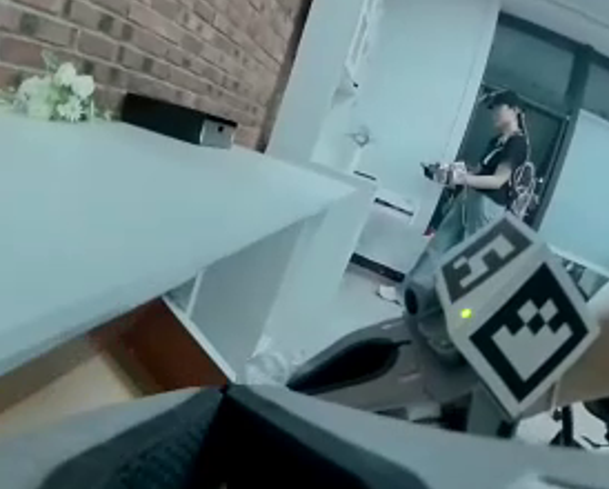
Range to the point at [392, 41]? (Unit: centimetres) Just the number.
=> 255.3
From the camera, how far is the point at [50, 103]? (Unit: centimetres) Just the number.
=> 41.9
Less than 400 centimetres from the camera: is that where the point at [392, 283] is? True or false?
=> true
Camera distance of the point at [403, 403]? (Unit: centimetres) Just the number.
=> 18.0
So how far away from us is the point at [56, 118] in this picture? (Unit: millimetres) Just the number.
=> 438
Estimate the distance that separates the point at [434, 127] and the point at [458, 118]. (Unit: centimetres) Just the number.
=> 22.2
